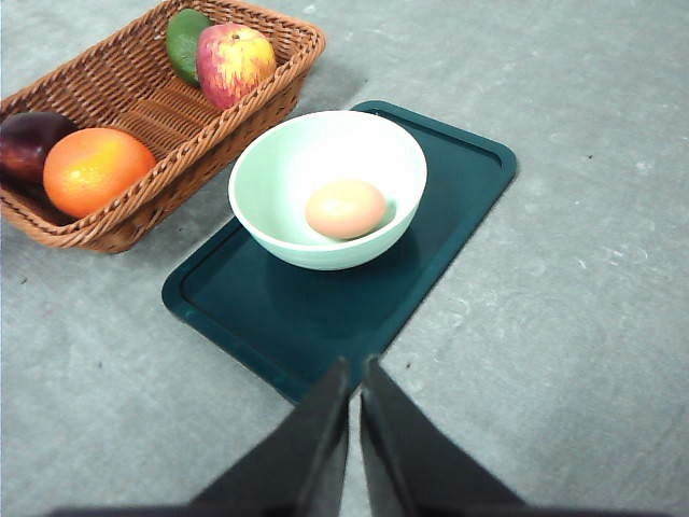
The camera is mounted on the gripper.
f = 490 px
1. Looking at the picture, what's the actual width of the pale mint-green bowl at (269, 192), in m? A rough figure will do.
0.13m
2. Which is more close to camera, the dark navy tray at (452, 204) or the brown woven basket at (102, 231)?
The brown woven basket
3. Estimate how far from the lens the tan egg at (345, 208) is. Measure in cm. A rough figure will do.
33cm
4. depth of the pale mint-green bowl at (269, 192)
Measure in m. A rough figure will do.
0.36m
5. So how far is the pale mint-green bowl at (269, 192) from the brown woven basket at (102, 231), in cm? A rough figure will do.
11cm
